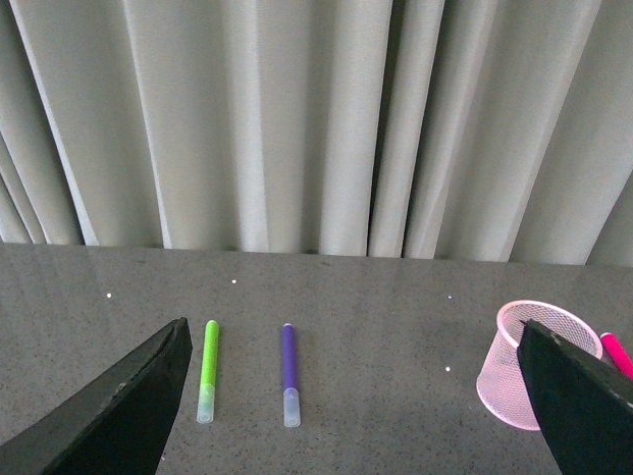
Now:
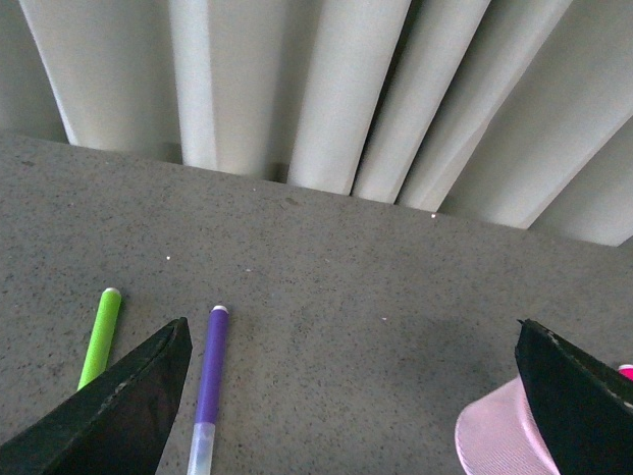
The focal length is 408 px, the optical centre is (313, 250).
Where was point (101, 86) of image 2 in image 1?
[190, 203]
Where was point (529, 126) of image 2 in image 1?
[482, 185]
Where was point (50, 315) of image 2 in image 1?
hidden
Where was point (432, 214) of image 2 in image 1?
[430, 260]
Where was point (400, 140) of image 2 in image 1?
[393, 206]
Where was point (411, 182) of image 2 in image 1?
[409, 239]
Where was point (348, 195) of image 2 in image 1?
[365, 255]
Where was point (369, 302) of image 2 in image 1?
[394, 316]
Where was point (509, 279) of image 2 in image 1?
[499, 293]
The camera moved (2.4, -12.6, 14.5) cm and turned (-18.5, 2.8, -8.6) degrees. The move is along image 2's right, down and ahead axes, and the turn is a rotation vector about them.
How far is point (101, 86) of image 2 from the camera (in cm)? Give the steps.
Match in image 1: (190, 203)
Lens distortion: small
With the camera's turn undone = (190, 203) rotated by (18.5, -2.8, 8.6) degrees = (174, 35)
Disparity in x = 174 - 101 = 73 px
Pixels from centre = 174 - 313 = -139 px
Depth = (focal length * move right - pixels from centre * move ahead) / disparity = (408 * 2.4 - (-139) * 14.5) / 73 = (979.2 - (-2015.5)) / 73 = 2994.7 / 73 = 41.0 cm
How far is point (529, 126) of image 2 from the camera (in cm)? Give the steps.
Match in image 1: (482, 185)
Lens distortion: small
With the camera's turn undone = (482, 185) rotated by (18.5, -2.8, 8.6) degrees = (493, 69)
Disparity in y = 69 - 126 = -57 px
Pixels from centre = 69 - 250 = -181 px
Depth = (focal length * move down - pixels from centre * move ahead) / disparity = (408 * (-12.6) - (-181) * 14.5) / (-57) = (-5140.8 - (-2624.5)) / (-57) = -2516.3 / (-57) = 44.1 cm
